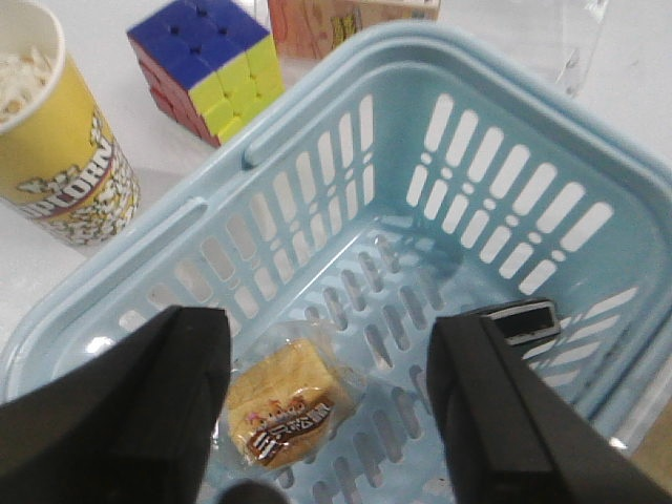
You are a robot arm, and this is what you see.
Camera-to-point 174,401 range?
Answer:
85 mm
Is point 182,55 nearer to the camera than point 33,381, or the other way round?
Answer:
point 33,381
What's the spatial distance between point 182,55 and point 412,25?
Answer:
211 mm
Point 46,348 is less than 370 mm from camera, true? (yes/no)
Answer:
yes
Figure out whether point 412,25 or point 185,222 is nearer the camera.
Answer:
point 185,222
